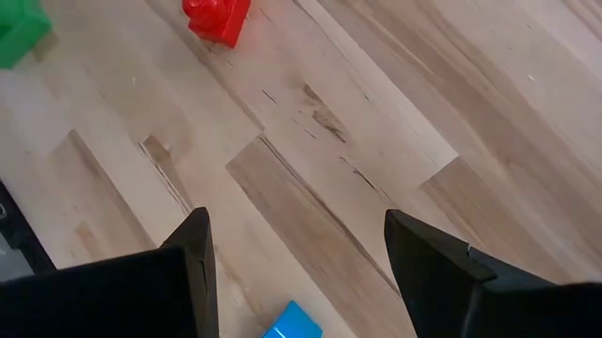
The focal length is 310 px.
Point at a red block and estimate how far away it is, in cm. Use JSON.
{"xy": [216, 15], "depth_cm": 20.8}
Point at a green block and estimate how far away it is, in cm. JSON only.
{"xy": [25, 24], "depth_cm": 26.1}
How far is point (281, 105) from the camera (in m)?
0.225
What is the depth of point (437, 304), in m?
0.073
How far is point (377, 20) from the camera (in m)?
0.211
